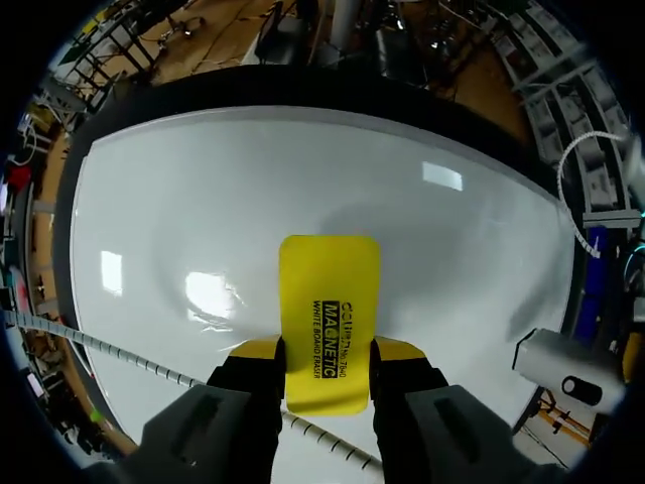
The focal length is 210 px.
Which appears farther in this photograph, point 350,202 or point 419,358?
point 350,202

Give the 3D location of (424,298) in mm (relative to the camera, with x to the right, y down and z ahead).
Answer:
(85, 46, 170)

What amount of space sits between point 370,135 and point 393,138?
22 millimetres

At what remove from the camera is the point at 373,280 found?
0.311 ft

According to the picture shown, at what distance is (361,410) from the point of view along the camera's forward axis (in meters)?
0.091

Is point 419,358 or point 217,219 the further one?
point 217,219

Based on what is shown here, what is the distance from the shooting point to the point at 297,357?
0.303 feet

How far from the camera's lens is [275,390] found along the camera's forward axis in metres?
0.063

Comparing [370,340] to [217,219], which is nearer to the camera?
[370,340]

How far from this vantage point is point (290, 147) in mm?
160

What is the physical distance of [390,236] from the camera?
0.545ft

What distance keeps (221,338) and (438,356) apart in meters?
0.209

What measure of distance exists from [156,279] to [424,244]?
0.249 meters

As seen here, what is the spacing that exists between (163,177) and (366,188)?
19.0cm

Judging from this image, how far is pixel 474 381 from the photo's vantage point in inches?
7.07

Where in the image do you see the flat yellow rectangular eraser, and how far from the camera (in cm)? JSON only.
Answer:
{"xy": [332, 304], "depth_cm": 9.3}

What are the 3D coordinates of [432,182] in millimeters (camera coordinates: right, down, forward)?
(94, -58, 168)

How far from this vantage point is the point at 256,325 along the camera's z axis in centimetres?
16.0
